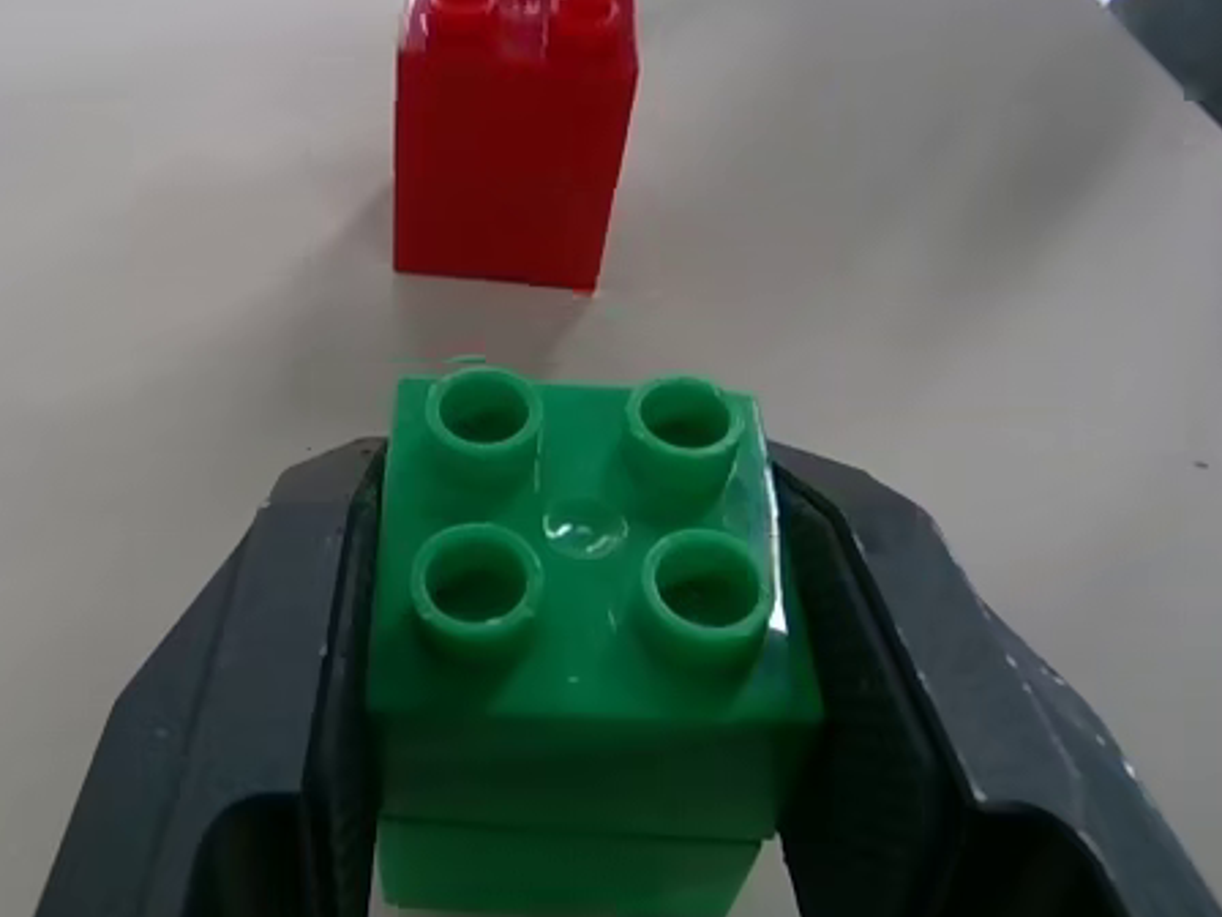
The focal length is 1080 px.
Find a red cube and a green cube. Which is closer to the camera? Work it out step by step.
Red cube: at (514, 99), depth ≈ 14.7 cm
Green cube: at (585, 626), depth ≈ 7.5 cm
Depths: 7.5 < 14.7
Answer: green cube
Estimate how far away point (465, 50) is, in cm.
14.3
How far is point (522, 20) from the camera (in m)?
0.149
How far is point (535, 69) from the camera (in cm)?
14.3
